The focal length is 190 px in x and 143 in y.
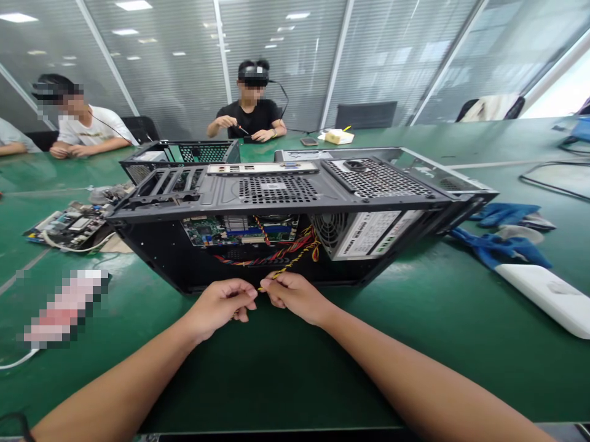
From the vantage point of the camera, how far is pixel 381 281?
1.455ft

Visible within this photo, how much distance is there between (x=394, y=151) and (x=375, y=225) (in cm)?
64.8

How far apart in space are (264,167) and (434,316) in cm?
43.0

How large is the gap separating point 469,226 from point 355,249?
52.1cm

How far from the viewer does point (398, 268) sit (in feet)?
1.580

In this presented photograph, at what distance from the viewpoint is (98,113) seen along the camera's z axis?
1040mm

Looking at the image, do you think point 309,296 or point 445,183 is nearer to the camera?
point 309,296

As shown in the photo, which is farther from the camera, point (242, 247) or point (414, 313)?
point (242, 247)

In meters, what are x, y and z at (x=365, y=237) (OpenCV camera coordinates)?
(0.083, 0.028, 0.273)

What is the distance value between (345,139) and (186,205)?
1267mm

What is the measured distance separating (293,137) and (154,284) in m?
1.437

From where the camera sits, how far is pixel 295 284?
31.1cm

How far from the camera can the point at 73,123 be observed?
40.25 inches

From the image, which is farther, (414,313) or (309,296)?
(414,313)

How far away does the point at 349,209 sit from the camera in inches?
8.45

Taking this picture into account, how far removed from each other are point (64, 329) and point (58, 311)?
11.6 cm

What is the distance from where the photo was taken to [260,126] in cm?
143.4

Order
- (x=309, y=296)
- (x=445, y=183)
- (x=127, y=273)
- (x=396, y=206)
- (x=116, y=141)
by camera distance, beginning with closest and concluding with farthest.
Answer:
(x=396, y=206), (x=309, y=296), (x=127, y=273), (x=445, y=183), (x=116, y=141)

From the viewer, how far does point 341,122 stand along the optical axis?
5.788 feet

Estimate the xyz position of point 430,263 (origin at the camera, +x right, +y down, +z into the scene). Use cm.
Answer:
(28.2, 12.6, 50.6)

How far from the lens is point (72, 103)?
0.939m

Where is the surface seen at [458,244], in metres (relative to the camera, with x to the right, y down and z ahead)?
(0.374, 0.077, 0.576)

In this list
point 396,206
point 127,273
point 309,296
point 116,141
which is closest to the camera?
point 396,206
